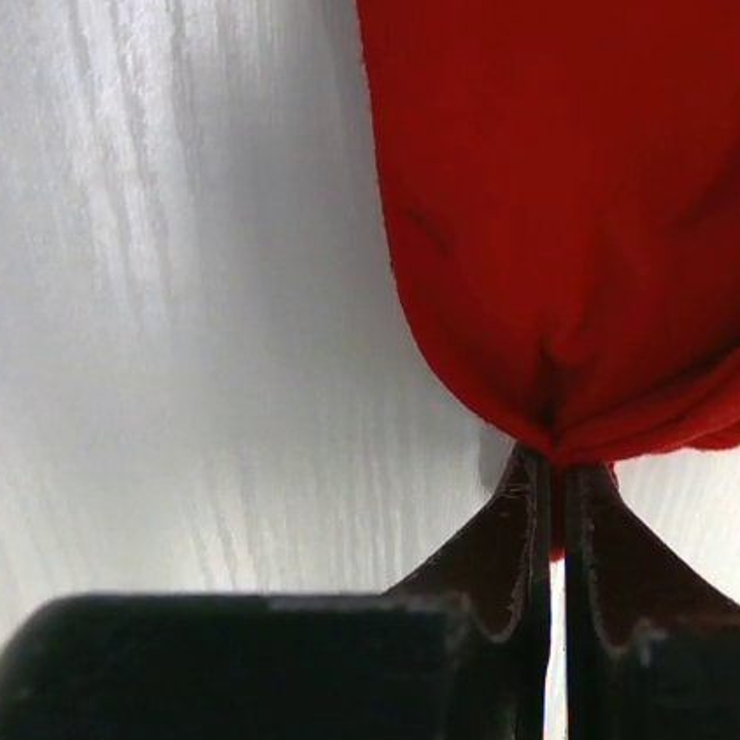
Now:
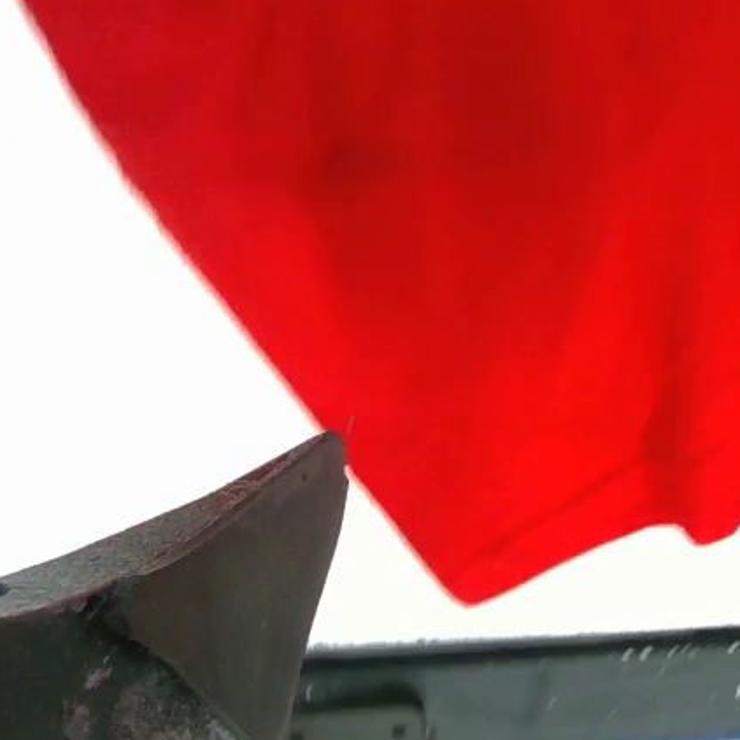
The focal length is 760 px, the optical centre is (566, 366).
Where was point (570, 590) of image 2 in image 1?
out of view
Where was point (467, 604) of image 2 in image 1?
out of view
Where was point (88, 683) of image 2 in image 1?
on the gripper
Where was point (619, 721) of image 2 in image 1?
out of view
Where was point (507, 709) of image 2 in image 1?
out of view
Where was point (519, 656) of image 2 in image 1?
out of view
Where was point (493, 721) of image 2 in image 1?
out of view
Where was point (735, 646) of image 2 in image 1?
out of view
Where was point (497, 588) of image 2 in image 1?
out of view
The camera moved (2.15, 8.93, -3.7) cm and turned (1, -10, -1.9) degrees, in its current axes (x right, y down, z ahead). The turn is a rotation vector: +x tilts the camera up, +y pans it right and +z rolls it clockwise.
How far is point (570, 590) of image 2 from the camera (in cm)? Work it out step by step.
Same point in image 1: out of view, so can't triangulate
Estimated depth ≈ 28.9 cm
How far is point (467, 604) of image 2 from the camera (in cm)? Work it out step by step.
Same point in image 1: out of view, so can't triangulate
Estimated depth ≈ 28.4 cm
